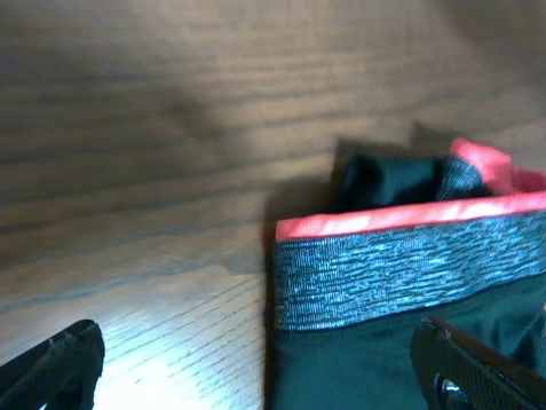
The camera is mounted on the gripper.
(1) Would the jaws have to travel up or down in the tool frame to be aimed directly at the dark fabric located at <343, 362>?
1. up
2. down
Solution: 2
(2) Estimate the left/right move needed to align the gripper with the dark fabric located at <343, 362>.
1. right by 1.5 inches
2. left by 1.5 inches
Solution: 1
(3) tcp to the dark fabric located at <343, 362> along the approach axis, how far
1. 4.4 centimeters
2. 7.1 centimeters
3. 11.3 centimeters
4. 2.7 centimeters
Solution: 1
